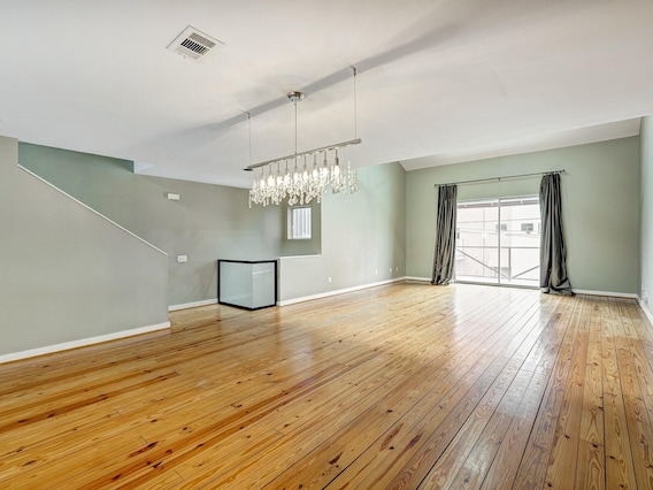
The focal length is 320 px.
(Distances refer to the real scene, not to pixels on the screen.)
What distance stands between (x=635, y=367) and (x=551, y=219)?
16.2 ft

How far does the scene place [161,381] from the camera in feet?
9.75

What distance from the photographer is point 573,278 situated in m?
7.05

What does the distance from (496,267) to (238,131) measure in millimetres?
7739

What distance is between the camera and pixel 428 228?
9.31 metres

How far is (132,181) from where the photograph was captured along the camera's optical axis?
561cm

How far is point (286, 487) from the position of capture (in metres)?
1.64

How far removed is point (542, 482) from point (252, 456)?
5.23 ft

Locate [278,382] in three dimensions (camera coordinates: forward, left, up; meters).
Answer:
(2.89, 0.43, -1.25)

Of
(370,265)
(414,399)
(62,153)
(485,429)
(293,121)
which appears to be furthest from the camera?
(370,265)

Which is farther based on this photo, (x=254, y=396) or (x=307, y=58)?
(x=254, y=396)

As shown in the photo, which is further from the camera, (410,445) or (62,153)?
(62,153)

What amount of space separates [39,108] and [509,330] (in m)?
5.95

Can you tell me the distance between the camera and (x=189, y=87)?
262 centimetres

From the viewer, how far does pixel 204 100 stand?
9.43 ft

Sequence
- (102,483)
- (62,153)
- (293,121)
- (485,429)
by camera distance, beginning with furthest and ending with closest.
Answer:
(62,153)
(293,121)
(485,429)
(102,483)

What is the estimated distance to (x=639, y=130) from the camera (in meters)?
6.17

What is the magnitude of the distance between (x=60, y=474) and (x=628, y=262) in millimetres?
9065

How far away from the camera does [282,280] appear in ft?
20.3

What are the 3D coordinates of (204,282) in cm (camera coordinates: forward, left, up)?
(647, 247, -76)

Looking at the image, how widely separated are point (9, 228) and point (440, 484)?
4.71 m

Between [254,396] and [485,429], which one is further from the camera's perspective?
[254,396]

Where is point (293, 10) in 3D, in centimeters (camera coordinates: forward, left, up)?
(174, 18, 128)
